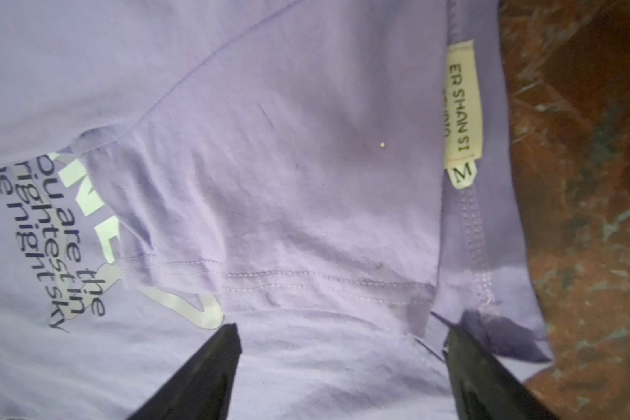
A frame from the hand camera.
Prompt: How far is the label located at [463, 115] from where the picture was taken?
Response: 4in, roughly.

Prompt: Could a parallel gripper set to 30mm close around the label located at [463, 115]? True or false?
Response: True.

